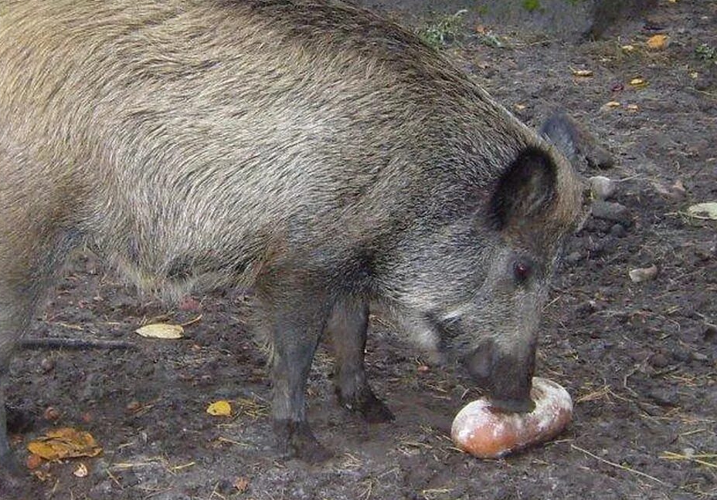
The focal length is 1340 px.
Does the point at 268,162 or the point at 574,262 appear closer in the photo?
the point at 268,162

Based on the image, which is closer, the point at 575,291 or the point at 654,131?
the point at 575,291

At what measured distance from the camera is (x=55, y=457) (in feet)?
11.2

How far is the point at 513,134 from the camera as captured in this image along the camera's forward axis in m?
3.48

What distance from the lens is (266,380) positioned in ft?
12.8

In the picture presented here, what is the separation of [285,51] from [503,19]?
10.0ft

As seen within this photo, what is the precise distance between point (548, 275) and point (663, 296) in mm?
970

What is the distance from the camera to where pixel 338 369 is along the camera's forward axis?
3.69m

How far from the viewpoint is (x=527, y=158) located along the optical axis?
3238mm

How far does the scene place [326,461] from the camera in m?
3.47

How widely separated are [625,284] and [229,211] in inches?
64.6

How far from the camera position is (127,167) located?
3.18 meters

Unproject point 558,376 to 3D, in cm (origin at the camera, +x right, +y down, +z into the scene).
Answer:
(57, 36, 390)

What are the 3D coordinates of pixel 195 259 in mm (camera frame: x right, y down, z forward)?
(-402, 24, 3307)

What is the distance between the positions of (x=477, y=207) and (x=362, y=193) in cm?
30

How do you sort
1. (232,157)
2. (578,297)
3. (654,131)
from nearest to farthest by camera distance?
(232,157) < (578,297) < (654,131)

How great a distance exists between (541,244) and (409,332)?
418 mm

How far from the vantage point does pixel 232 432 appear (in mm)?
3591

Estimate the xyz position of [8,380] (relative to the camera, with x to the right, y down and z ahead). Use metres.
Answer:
(-0.99, 0.37, 3.74)

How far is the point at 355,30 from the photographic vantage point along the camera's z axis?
3.40 m

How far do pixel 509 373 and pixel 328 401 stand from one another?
607 mm

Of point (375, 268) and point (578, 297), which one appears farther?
point (578, 297)

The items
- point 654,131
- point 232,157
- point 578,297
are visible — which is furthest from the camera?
point 654,131
